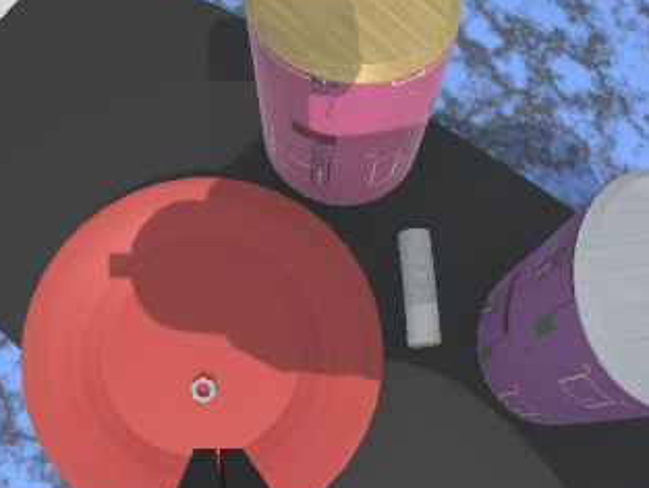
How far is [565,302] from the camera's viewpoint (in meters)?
0.171

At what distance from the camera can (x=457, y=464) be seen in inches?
9.82

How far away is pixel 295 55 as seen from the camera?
0.181 metres

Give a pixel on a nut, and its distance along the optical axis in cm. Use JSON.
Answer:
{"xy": [198, 385], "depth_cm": 24.7}

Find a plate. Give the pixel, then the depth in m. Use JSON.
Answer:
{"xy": [187, 320], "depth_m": 0.260}

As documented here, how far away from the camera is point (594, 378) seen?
167 millimetres

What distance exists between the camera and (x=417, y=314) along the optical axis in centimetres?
25.5

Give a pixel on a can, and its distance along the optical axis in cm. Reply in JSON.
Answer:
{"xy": [627, 308], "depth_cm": 15.9}

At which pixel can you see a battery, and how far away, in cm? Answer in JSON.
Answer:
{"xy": [419, 287], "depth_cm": 25.8}
